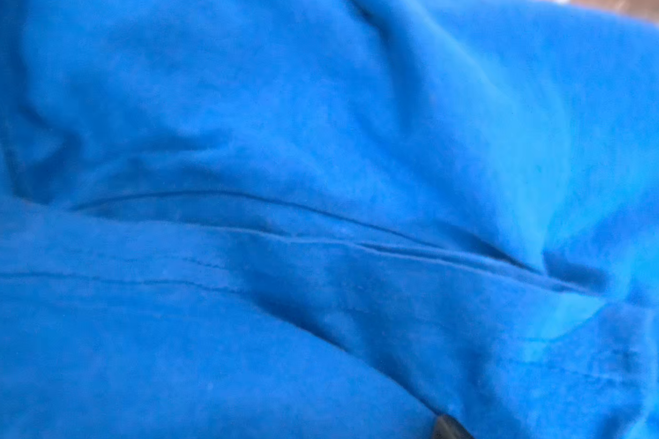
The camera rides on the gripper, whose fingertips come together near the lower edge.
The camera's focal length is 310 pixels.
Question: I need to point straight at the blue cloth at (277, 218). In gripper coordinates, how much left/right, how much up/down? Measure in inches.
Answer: Aligning the claw with the blue cloth at (277, 218) in the tool frame takes 0.4 in left and 2.2 in up.

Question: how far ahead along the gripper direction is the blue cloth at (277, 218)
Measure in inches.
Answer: The blue cloth at (277, 218) lies ahead of the gripper tips, along the gripper axis, by 1.1 in.

